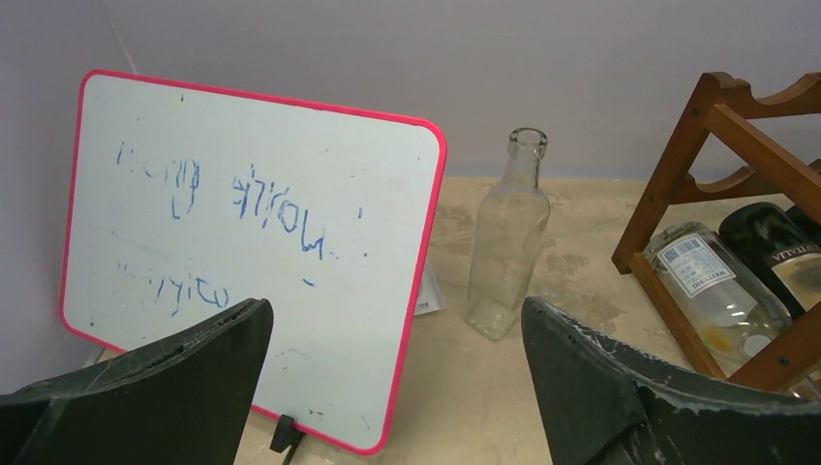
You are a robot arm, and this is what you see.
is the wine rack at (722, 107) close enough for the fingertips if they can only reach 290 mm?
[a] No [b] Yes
a
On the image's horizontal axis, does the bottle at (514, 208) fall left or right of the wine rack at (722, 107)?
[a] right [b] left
b
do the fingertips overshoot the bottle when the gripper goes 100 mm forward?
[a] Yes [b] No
b
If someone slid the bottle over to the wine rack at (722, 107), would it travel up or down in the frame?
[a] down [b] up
b
